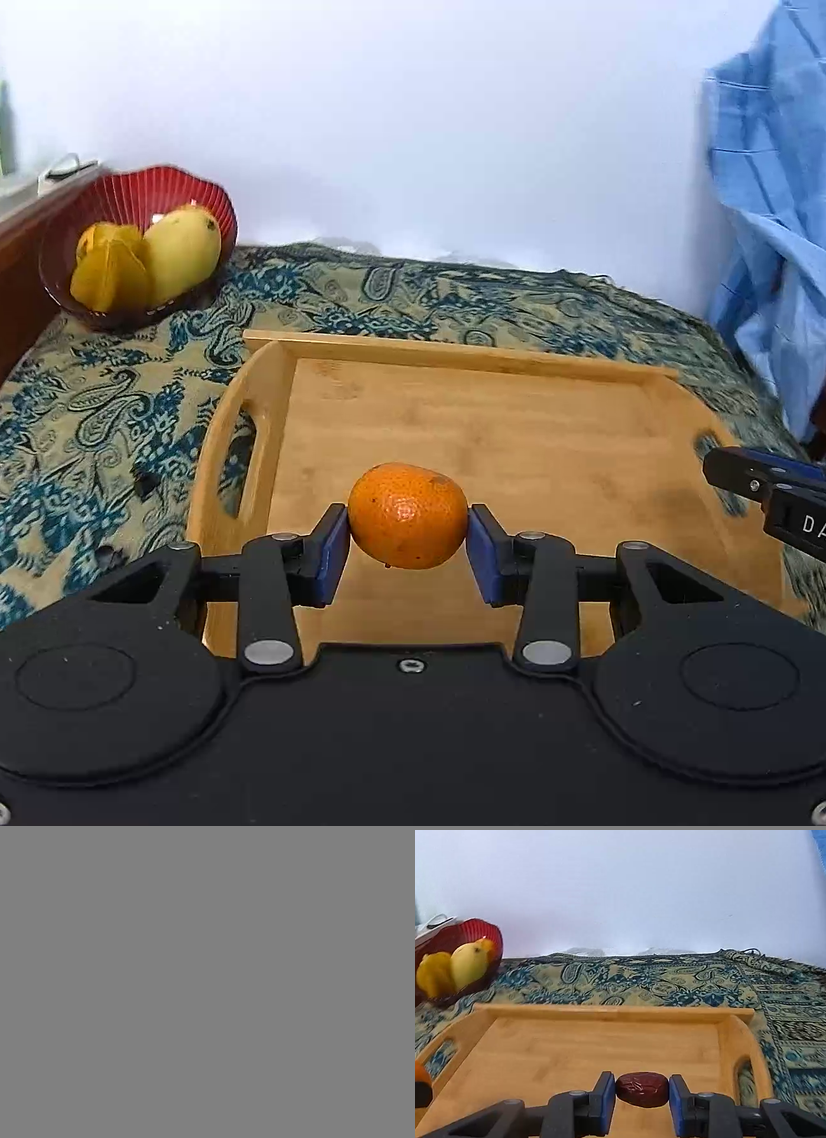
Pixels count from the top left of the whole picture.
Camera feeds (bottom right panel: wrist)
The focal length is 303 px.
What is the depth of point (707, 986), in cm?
44.9
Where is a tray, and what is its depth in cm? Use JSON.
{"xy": [580, 1016], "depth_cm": 36.8}
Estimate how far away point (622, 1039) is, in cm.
33.4
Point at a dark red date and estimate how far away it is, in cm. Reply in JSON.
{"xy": [641, 1087], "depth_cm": 13.2}
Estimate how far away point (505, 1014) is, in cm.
38.7
